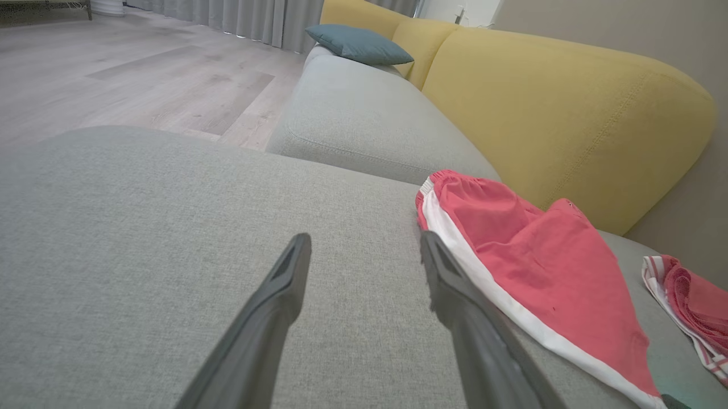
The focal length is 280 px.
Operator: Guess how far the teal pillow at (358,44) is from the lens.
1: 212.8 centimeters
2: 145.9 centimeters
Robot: 2
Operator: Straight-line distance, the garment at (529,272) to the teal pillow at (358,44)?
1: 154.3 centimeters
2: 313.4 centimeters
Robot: 1
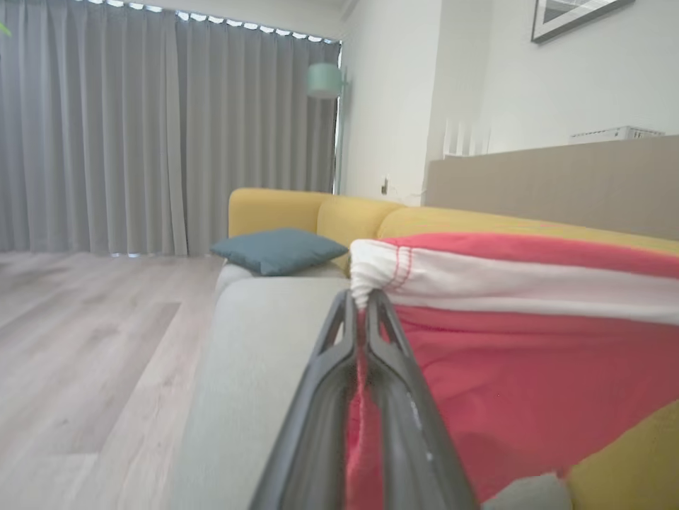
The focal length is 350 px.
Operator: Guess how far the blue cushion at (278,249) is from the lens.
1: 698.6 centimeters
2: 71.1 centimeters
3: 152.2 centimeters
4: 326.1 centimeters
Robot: 3
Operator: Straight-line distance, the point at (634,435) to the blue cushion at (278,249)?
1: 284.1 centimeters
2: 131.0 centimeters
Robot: 2
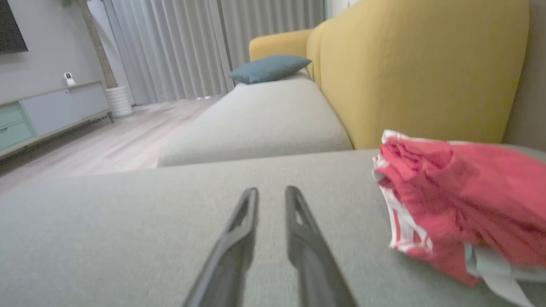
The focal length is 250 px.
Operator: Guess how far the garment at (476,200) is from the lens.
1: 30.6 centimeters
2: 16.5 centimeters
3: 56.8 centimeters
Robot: 2
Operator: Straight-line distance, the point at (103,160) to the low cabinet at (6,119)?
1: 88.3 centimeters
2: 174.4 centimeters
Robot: 1
